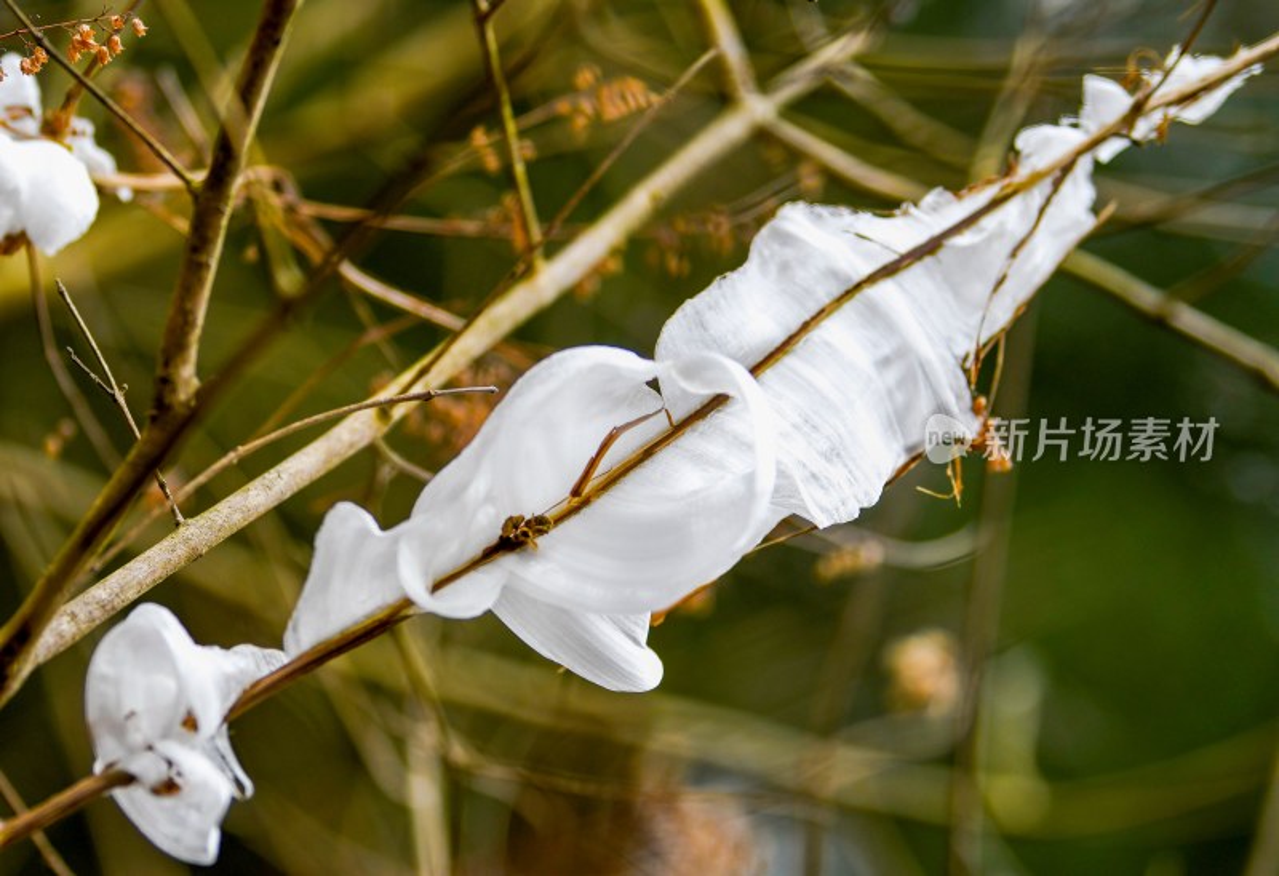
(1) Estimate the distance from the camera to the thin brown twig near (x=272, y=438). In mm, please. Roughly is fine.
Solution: 287mm
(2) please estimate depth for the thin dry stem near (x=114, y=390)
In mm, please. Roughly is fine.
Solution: 282mm
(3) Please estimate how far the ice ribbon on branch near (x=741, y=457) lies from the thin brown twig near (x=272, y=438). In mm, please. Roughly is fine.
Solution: 69mm
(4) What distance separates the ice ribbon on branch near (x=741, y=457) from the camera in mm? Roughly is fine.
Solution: 280mm
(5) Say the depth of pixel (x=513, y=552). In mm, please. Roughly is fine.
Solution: 276mm
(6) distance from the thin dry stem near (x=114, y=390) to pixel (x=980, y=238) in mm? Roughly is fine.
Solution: 137mm
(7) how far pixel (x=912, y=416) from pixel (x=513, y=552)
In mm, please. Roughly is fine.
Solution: 70mm
